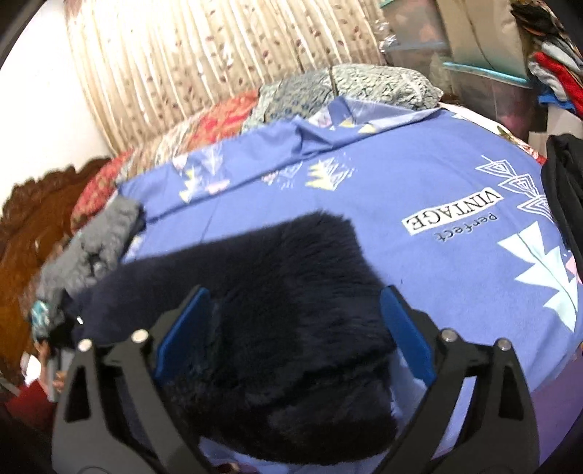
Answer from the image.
[INFO] more distant: point (447, 255) or point (293, 204): Point (293, 204)
[INFO] point (410, 215) distance to camera: 266 mm
[INFO] deeper of point (125, 244) and point (436, 216): Point (125, 244)
[INFO] farther item, point (466, 361) vs point (358, 127): Point (358, 127)
[INFO] direct distance point (293, 204)–point (410, 215): 204 mm
